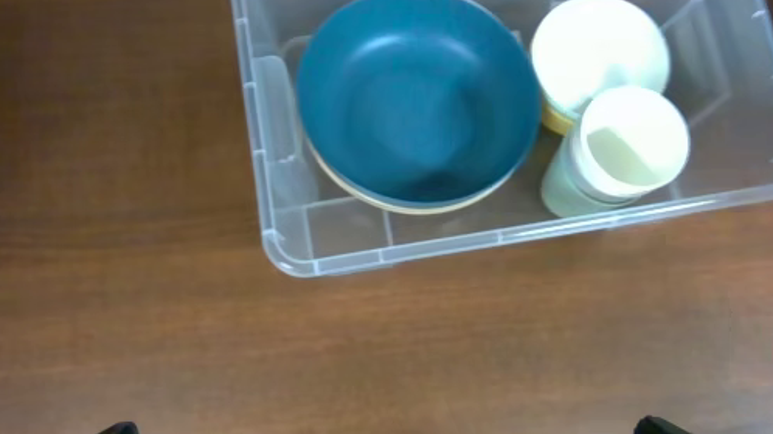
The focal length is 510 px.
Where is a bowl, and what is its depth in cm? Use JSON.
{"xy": [418, 90], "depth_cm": 46.8}
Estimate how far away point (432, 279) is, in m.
0.464
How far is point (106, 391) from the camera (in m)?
0.436
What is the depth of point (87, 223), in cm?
46.1
